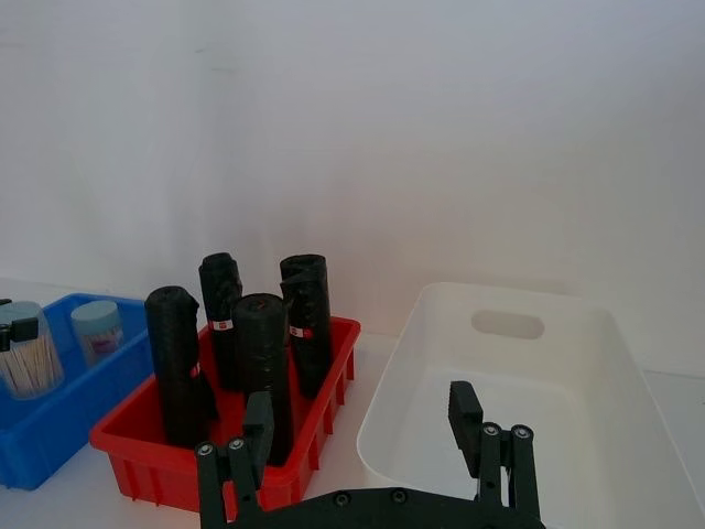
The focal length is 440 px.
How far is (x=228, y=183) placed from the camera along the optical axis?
1.969 ft

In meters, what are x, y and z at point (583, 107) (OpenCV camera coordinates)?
(0.239, -0.162, 0.443)

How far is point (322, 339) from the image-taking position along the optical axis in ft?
1.503

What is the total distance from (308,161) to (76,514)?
0.430m

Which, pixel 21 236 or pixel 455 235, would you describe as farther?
pixel 21 236

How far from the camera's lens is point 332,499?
11.3 cm

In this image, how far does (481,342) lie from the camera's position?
505mm

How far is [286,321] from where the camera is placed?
1.176 feet

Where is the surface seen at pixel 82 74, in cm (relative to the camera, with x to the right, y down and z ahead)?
(-37.5, -26.6, 60.0)

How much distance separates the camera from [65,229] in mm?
714

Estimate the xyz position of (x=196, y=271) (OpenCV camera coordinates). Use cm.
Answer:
(-23.9, 1.0, 67.2)

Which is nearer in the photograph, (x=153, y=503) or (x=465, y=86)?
(x=153, y=503)

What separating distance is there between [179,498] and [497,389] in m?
0.340

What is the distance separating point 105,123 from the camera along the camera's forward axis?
2.029 ft

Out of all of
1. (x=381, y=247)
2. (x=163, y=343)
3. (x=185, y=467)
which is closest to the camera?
(x=185, y=467)

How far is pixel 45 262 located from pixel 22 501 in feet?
1.667

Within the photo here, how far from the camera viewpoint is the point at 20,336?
14.64 inches

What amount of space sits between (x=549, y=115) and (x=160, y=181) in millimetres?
518

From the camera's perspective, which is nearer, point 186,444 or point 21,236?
point 186,444

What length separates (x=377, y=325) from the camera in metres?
0.618

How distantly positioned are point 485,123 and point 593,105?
106 millimetres

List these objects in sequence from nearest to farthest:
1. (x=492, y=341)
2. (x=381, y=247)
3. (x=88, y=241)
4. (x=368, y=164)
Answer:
1. (x=492, y=341)
2. (x=368, y=164)
3. (x=381, y=247)
4. (x=88, y=241)

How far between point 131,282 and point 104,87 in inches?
11.89
